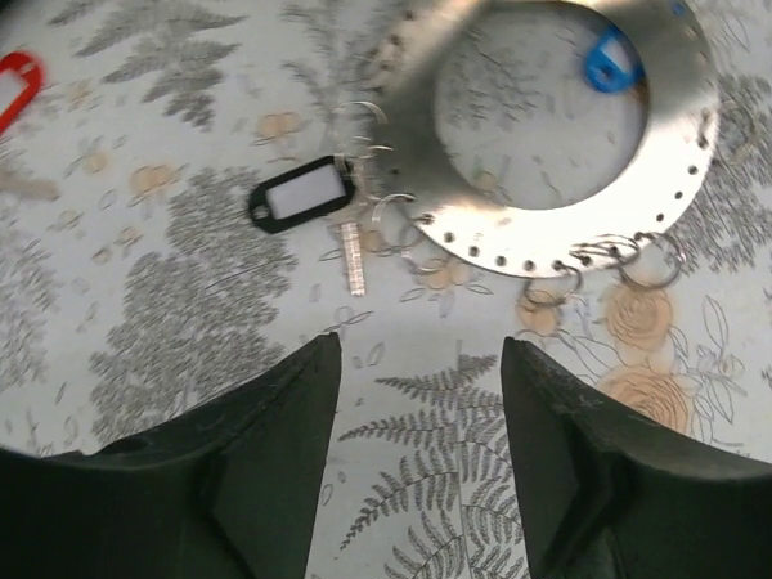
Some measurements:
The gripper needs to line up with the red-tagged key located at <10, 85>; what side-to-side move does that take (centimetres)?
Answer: 18.1 cm to the left
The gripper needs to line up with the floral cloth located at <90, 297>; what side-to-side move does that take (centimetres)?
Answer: 14.1 cm to the left
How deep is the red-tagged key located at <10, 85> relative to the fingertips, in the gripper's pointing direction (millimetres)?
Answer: 140 mm
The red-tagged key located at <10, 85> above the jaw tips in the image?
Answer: yes
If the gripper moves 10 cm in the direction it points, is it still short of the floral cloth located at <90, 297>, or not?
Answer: no
